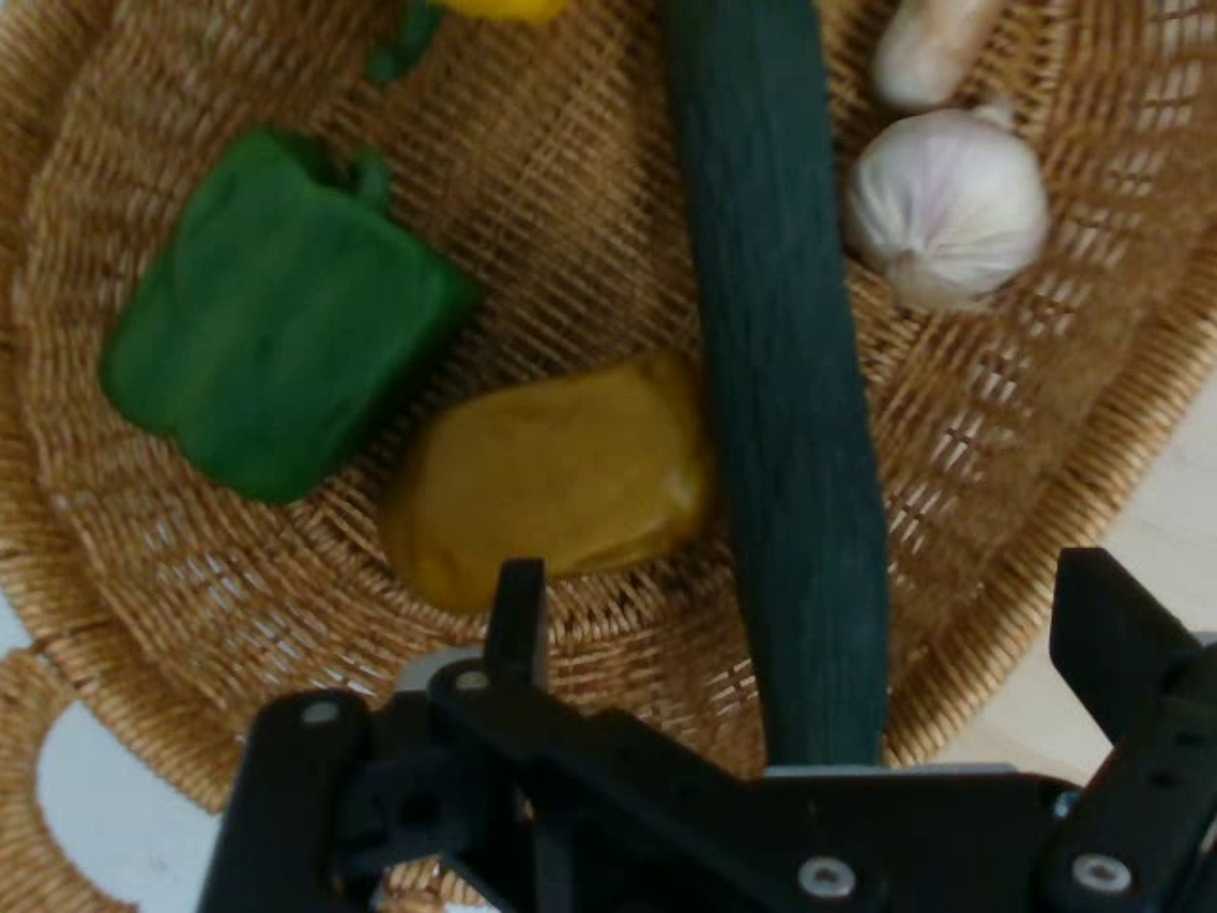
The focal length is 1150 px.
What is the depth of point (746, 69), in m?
0.278
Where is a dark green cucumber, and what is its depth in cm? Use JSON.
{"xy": [780, 381], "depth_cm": 26.1}
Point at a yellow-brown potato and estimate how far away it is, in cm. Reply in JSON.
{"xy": [554, 476], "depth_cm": 27.8}
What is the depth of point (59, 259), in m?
0.296
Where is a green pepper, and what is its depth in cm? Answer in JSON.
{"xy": [276, 343], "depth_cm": 26.4}
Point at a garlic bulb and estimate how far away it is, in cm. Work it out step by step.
Pixel: (944, 202)
Opposite edges: (917, 114), (973, 308)
Apparent size = sqrt((973 - 917)^2 + (308 - 114)^2) = 202 px
True size: about 5.1 cm
Distance from the camera = focal length * true size / apparent size = 1150 * 5.1 / 202 = 29.0 cm
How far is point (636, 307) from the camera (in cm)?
32.8
